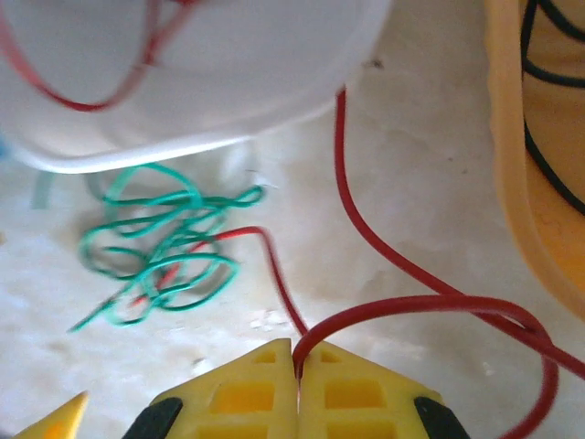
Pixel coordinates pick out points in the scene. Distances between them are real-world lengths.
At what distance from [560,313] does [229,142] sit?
0.151 m

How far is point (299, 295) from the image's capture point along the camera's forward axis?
0.182 metres

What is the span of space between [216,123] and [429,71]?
0.100 metres

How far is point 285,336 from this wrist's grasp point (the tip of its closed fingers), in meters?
0.098

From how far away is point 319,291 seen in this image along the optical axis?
7.04 inches

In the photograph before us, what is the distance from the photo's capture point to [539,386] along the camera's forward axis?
0.156 meters

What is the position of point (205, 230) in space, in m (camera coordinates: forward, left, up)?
(0.192, 0.047, -0.004)

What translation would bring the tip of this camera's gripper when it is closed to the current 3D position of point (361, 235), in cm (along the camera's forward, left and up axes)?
(7.5, -3.2, 3.0)

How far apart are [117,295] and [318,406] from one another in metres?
0.191

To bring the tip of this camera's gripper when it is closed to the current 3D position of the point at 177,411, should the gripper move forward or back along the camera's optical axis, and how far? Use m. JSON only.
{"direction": "back", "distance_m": 0.034}

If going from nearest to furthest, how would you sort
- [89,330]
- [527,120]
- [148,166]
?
[527,120] → [148,166] → [89,330]

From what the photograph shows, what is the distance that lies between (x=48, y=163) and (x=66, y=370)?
0.173 metres

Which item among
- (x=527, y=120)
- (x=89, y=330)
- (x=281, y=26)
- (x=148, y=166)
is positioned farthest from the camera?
(x=89, y=330)

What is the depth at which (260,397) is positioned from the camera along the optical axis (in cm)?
7.0

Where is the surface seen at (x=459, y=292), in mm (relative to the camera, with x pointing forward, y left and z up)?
(158, -74, -30)

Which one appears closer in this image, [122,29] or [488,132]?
[488,132]

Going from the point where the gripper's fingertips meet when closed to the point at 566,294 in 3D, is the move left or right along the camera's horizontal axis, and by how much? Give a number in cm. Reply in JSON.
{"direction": "right", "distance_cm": 6.9}

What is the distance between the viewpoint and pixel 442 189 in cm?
15.5

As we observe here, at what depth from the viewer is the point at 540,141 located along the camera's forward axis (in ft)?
0.459

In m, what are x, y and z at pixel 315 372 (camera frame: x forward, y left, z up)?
(0.073, -0.005, -0.030)

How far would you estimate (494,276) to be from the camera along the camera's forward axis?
0.155 metres

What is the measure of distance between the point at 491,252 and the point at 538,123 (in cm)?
5.5

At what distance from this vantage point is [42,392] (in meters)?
0.249

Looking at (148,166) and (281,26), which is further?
(148,166)

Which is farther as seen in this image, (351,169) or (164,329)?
(164,329)

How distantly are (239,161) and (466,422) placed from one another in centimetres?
16.6

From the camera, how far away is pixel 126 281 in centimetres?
21.3
